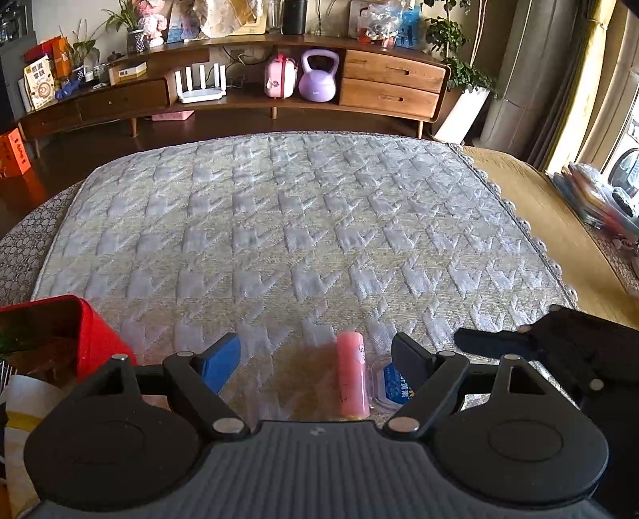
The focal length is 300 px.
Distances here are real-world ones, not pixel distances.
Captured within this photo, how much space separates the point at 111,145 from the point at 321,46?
3.979 feet

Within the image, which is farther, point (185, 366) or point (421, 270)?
point (421, 270)

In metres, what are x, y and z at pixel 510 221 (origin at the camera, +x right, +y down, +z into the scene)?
(0.227, -0.053, 0.296)

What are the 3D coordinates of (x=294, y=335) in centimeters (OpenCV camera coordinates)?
(-1.5, 4.4, 19.0)

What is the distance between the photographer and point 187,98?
1242mm

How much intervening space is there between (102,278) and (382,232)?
243 millimetres

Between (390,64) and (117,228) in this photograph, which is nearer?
(117,228)

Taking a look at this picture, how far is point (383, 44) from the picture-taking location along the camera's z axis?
3.711ft

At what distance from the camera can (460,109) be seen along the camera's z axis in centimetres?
129.0

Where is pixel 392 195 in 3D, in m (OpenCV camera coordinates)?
(0.078, -0.073, 0.296)

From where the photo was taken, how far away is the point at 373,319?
202 mm

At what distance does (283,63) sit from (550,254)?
1.336m

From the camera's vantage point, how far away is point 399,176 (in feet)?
1.058

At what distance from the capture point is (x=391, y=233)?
25.9 centimetres

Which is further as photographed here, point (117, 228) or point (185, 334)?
point (117, 228)

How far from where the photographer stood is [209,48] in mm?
1120

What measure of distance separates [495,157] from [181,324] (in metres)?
0.492

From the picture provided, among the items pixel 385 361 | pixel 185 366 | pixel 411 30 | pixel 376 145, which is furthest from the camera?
pixel 411 30

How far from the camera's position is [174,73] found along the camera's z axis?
113.8 cm

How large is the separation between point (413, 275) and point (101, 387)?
21.8 cm

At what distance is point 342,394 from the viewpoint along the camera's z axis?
6.15 inches

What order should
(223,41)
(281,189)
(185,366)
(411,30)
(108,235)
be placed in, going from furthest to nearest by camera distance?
(411,30) > (223,41) > (281,189) > (108,235) > (185,366)

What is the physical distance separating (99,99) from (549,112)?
2.354 m
